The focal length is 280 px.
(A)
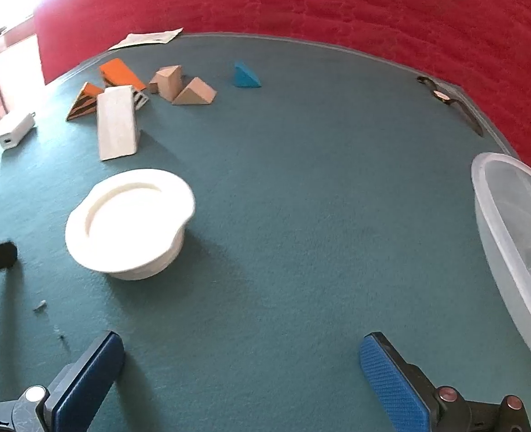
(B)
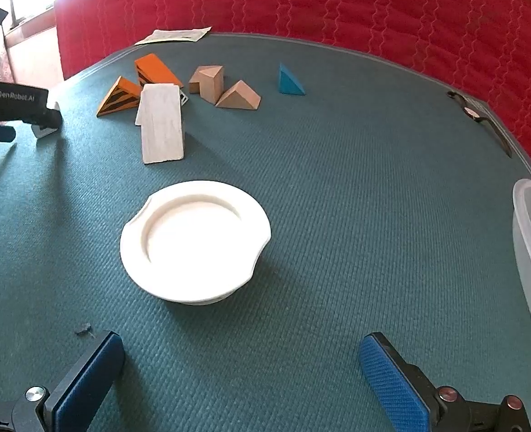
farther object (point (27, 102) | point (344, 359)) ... point (27, 102)
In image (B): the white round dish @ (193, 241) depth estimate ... 11.8cm
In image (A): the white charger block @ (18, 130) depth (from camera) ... 20.4cm
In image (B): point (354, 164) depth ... 19.8cm
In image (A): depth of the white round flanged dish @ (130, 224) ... 12.2cm
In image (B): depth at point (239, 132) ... 21.5cm
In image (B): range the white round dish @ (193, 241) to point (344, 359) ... 8.2cm
